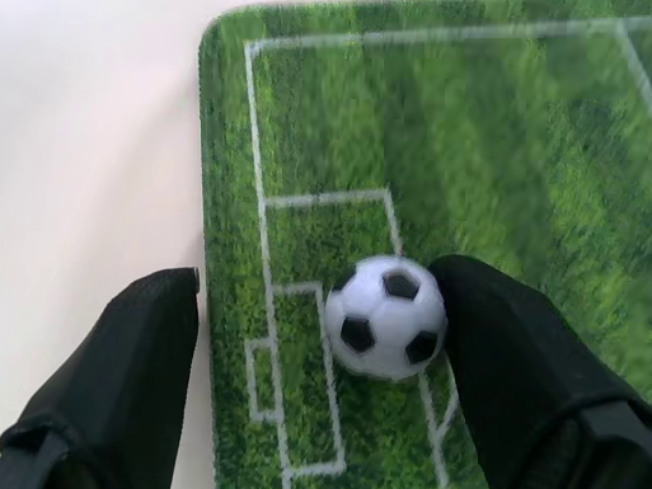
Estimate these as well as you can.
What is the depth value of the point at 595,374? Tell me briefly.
About 6 centimetres.
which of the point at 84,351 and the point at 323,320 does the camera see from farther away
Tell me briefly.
I think the point at 323,320.
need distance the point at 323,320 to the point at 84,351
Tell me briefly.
5 centimetres or so.
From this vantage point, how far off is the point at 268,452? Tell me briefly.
It's 9 centimetres away.
